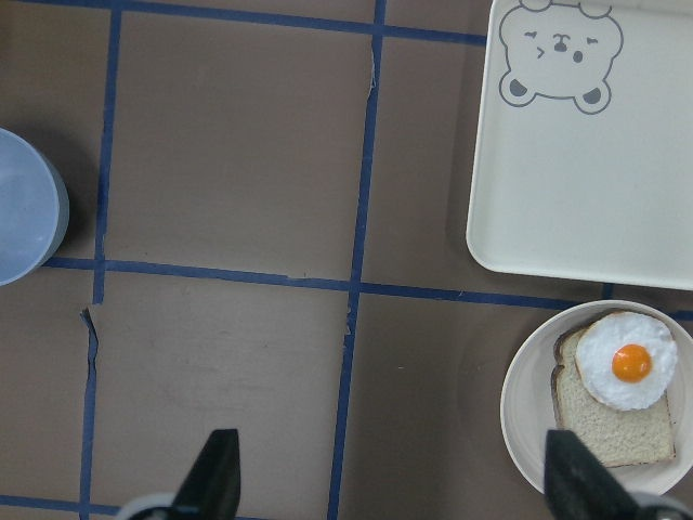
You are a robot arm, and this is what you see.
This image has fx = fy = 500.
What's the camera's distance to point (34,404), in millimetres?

479

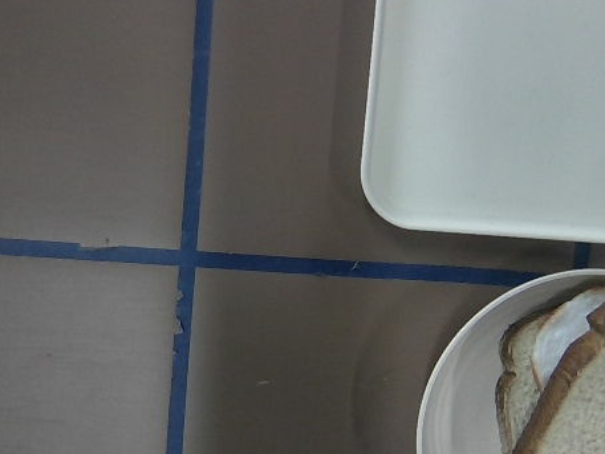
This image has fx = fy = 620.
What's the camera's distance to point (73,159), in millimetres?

359

